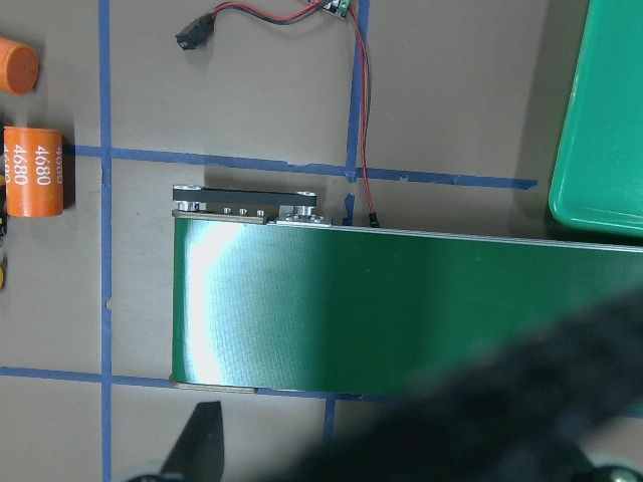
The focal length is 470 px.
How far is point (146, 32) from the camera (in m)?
0.433
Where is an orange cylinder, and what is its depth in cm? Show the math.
Pixel: (32, 150)
Opposite edges: (33, 129), (33, 216)
Size in pixels = 216 - 129 = 87 px
Physical size: about 7.8 cm
Depth = focal length * physical size / size in pixels = 470 * 7.8 / 87 = 42.1 cm
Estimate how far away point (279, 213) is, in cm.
41.7
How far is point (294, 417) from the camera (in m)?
0.504
